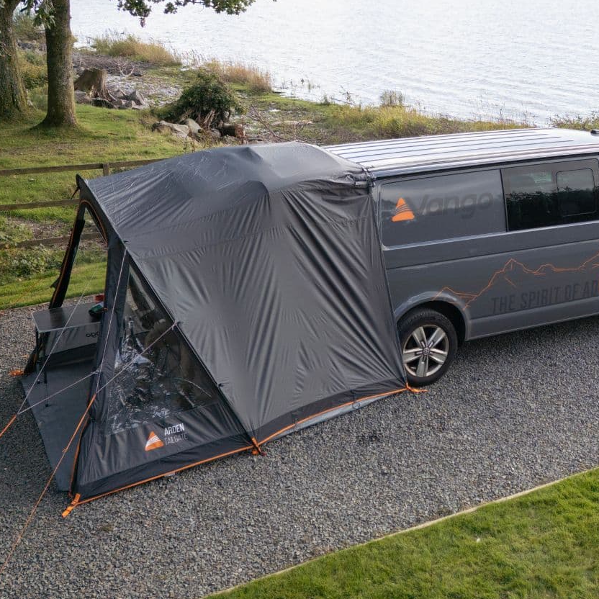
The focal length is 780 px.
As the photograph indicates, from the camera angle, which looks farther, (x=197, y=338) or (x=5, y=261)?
(x=5, y=261)

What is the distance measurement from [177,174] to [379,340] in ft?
8.07

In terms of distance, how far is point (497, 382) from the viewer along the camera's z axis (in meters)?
7.94

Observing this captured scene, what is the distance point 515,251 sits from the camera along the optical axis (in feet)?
26.1

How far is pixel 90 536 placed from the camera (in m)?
5.63

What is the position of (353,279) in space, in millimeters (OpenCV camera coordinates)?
(491, -182, 7232)

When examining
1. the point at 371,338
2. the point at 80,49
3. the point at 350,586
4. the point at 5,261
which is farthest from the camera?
the point at 80,49

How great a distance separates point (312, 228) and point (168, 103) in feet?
71.3

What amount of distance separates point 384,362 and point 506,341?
2.04 m

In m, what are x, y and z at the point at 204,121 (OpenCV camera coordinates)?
(-2.89, -5.43, 23.83)

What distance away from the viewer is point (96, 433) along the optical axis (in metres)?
6.09

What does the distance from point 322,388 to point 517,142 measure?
3.60 meters

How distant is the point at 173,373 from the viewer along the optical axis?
6.38 meters

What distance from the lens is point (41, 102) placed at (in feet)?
75.9

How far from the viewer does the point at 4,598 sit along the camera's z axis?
5045 mm

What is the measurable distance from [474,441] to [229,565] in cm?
258

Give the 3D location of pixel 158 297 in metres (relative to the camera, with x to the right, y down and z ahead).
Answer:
(-1.14, -0.01, 6.26)

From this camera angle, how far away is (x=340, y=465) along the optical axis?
21.4 ft

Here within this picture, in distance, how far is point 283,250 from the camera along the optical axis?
271 inches

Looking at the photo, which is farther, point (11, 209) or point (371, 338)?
point (11, 209)

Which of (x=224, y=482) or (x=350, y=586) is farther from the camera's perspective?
(x=224, y=482)

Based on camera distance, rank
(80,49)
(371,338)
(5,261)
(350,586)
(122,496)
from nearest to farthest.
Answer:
(350,586)
(122,496)
(371,338)
(5,261)
(80,49)

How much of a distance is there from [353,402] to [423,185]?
86.0 inches
